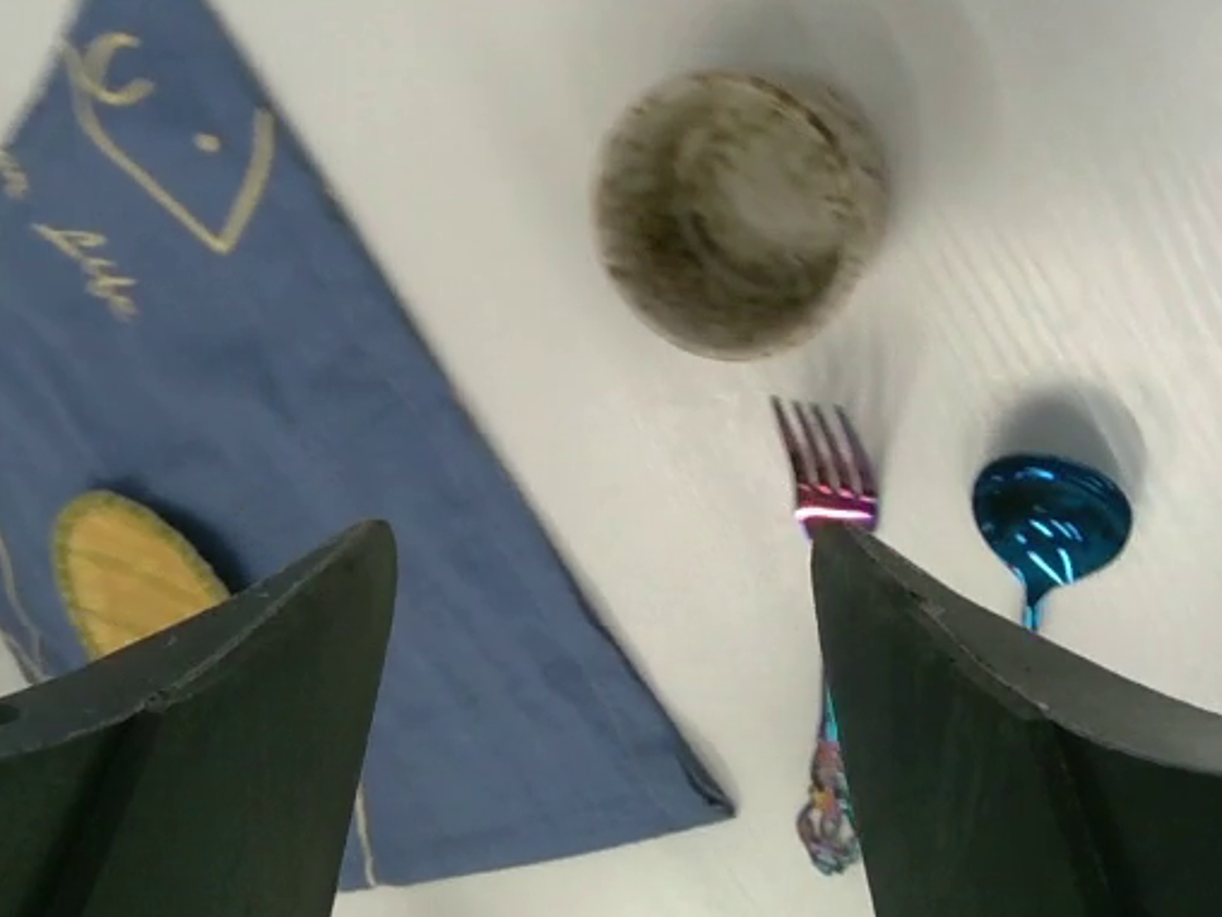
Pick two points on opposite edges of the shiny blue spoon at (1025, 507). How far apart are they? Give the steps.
True span ≈ 4.0 cm
Edges: (987, 466), (1088, 575)
Span in pixels = √((1088 - 987)² + (575 - 466)²) = 149 px
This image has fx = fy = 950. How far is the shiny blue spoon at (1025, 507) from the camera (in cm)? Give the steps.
Distance from the camera = focal length × true span / span in pixels = 950 × 4.0 / 149 = 25.5 cm
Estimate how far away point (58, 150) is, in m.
0.419
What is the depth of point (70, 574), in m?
0.547
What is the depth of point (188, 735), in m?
0.075
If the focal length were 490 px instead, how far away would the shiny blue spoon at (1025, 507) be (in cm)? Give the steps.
Distance from the camera = focal length × true span / span in pixels = 490 × 4.0 / 149 = 13.2 cm
